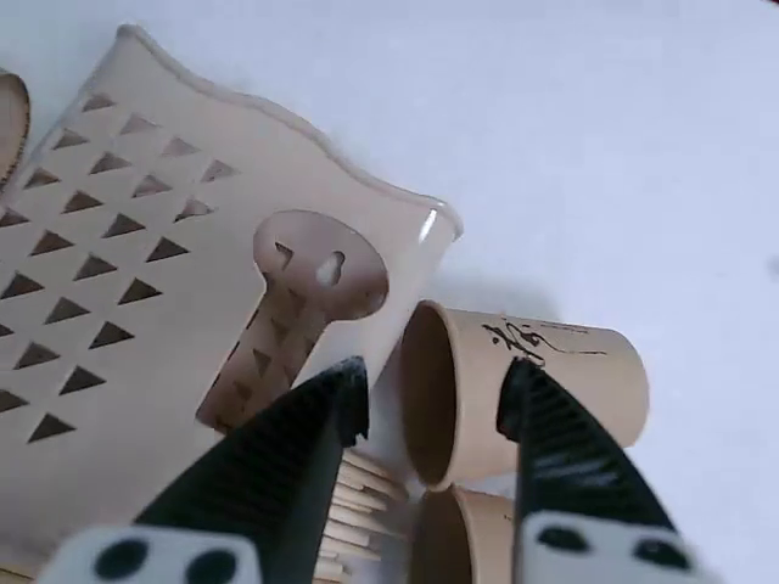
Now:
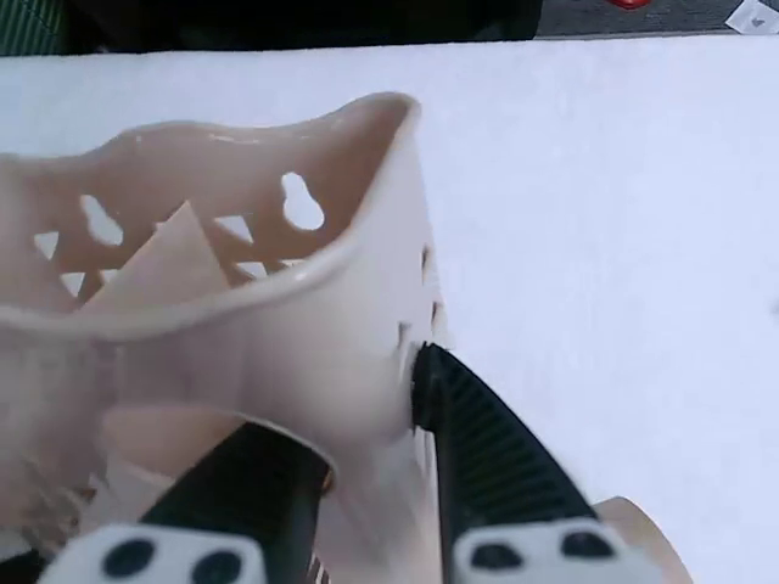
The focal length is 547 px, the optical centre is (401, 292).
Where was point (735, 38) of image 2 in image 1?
out of view
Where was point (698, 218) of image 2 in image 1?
[717, 151]
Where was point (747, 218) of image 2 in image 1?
[757, 168]
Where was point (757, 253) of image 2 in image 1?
[753, 200]
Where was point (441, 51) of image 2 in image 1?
out of view
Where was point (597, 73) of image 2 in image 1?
out of view
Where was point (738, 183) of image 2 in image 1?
[760, 135]
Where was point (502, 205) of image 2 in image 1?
[556, 71]
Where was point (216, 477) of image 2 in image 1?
on the gripper
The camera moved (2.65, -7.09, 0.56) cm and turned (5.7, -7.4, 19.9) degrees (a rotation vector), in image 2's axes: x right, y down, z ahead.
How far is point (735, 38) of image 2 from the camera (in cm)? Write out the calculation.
Same point in image 1: out of view, so can't triangulate
Depth ≈ 30.7 cm
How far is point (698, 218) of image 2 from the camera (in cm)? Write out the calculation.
Same point in image 1: (717, 151)
Lens distortion: small
With the camera's turn undone = (717, 151) rotated by (-5.7, 7.4, -19.9) degrees = (742, 82)
Shift in y = 82 − 218 = -136 px
Pixels from centre = 82 − 292 = -210 px
Depth = (focal length × move down − pixels from centre × move ahead) / shift = (547 × (-7.09) − (-210) × 0.56) / (-136) = (-3878.23 − (-117.6)) / (-136) = -3760.63 / (-136) = 27.7 cm
